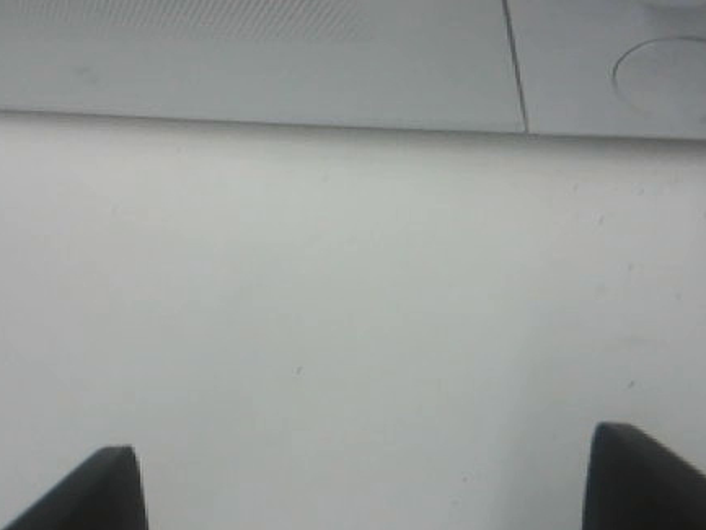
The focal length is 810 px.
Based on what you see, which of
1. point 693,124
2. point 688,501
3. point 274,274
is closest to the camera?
point 688,501

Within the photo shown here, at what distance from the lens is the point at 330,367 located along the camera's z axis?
27.3cm

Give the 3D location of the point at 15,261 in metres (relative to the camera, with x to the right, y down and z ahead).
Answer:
(-0.137, -0.001, 0.332)

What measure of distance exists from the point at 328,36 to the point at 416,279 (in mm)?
86

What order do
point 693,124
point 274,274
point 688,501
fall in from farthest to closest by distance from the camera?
point 274,274 → point 693,124 → point 688,501

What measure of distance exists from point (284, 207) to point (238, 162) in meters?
0.03

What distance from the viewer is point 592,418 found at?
246 mm

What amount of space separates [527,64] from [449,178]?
6.3 centimetres

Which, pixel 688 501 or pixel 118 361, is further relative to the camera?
pixel 118 361

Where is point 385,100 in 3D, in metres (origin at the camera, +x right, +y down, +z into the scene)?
(0.011, -0.057, 0.285)

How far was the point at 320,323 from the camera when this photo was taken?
11.12 inches

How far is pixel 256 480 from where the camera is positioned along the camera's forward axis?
0.26m

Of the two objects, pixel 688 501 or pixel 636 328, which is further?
pixel 636 328

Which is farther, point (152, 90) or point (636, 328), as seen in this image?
point (152, 90)

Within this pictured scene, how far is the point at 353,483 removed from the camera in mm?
252

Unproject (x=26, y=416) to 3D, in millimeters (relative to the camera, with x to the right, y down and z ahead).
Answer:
(-117, 55, 293)

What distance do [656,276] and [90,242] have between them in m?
0.21

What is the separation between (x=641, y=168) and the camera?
0.28 metres

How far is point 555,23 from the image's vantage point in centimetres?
22.9

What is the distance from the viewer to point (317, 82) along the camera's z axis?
0.29m

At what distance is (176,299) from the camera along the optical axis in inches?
11.86

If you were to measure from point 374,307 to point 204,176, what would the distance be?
0.10m

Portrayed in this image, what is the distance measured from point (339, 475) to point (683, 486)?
0.16m
